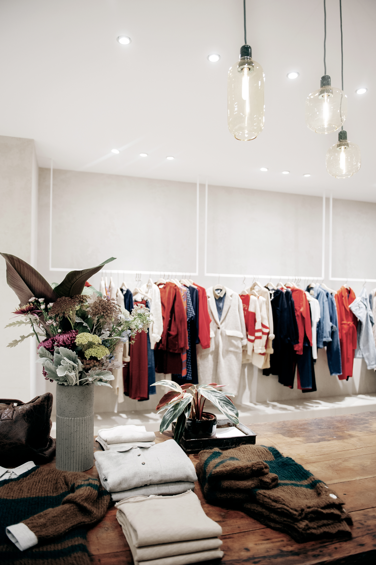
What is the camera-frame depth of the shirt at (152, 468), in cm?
124.5
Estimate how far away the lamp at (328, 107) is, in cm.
132.0
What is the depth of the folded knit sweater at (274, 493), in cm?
109.2
